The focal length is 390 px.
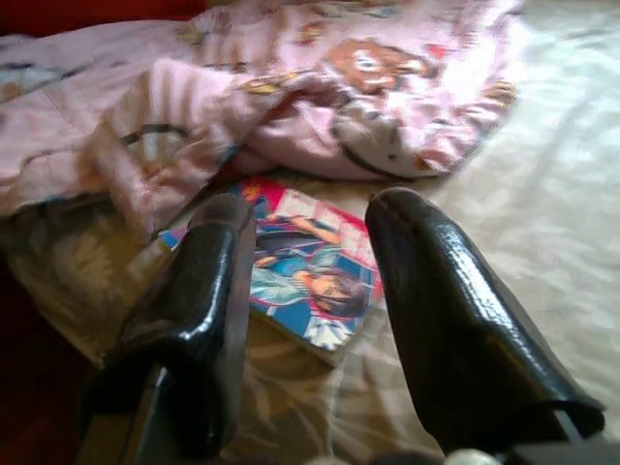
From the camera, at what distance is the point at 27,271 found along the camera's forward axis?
0.523m

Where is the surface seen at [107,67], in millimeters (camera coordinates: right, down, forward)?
(-340, -275, 658)

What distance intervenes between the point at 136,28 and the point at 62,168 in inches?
19.58

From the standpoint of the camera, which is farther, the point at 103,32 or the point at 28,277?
the point at 103,32

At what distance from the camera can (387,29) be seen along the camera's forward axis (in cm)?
82.7

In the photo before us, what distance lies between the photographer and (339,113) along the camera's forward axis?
18.55 inches

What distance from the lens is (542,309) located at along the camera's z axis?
1.094 feet

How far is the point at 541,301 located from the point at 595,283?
2.43 inches

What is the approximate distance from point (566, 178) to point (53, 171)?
1.936 ft

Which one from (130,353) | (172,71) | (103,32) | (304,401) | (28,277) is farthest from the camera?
(103,32)

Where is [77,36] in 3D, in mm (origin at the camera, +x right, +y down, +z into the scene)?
(-410, -345, 692)

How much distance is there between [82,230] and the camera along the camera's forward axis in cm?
43.9

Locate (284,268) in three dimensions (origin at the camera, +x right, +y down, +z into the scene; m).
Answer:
(-0.021, 0.037, 0.357)

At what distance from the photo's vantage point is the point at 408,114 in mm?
528

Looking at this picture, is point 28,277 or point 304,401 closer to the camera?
point 304,401

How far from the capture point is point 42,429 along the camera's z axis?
71.8 cm

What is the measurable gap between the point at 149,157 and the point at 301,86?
0.633ft

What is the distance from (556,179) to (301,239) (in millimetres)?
327

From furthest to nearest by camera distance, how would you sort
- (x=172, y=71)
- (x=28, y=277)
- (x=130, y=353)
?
(x=28, y=277) → (x=172, y=71) → (x=130, y=353)

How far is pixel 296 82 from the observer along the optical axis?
0.451 m

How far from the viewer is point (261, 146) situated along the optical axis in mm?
446

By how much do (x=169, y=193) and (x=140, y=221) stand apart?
0.040 metres

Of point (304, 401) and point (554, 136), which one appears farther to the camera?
point (554, 136)
